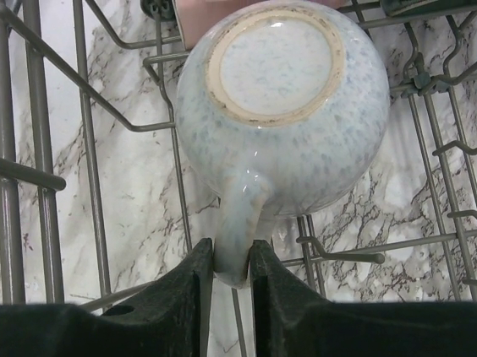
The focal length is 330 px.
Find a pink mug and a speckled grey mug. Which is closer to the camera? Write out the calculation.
Pink mug: pixel (198, 16), depth ≈ 16.9 cm
Speckled grey mug: pixel (282, 105), depth ≈ 12.0 cm
Depths: 12.0 < 16.9
Answer: speckled grey mug
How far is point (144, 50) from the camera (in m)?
0.280
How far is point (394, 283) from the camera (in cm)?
25.1
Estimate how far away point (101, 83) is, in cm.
27.6
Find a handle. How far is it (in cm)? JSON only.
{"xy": [247, 190], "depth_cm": 12.2}
